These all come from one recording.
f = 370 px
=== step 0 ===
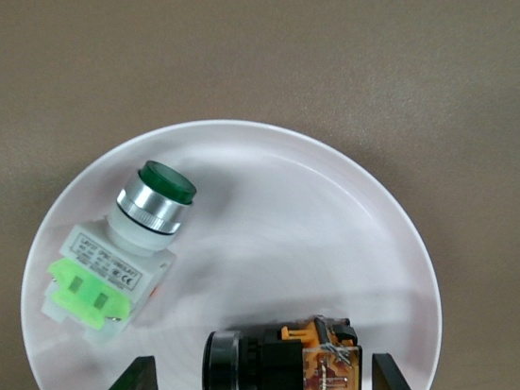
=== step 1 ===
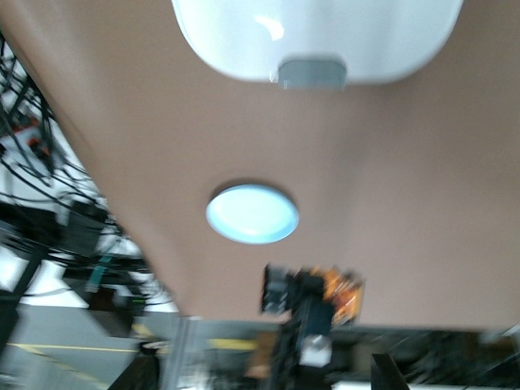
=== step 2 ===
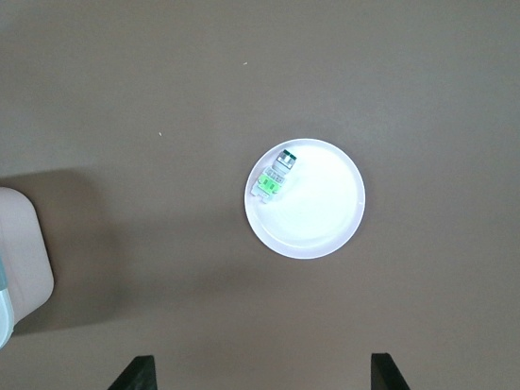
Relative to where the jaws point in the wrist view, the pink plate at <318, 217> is 1 in up.
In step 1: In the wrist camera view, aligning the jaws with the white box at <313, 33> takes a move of 1 in right and 8 in up.
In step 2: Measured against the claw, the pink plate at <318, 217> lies right.
